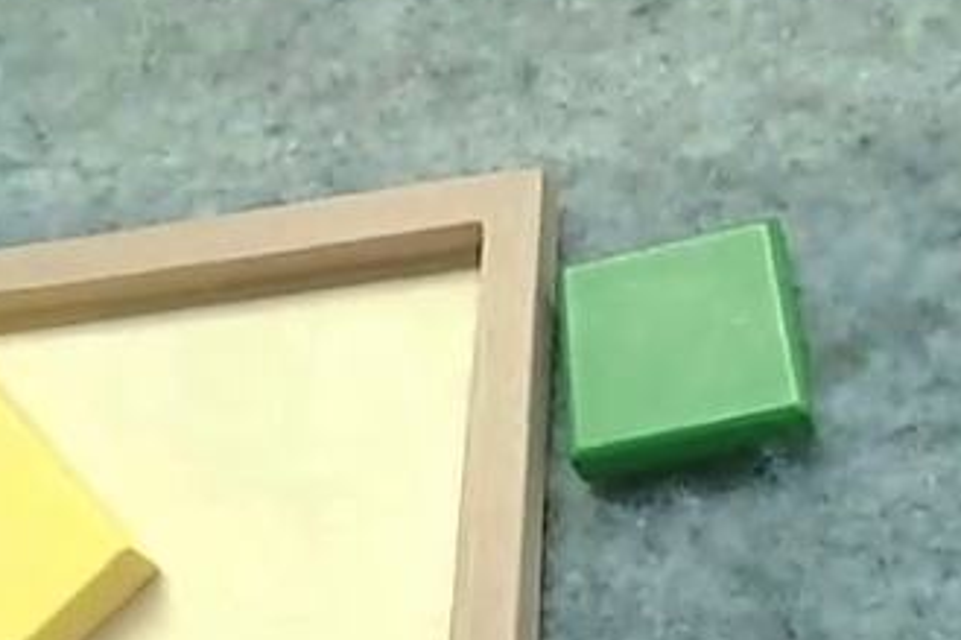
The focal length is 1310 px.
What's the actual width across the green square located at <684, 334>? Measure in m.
About 0.035 m.
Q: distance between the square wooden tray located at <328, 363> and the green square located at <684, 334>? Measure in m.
Approximately 0.062 m.
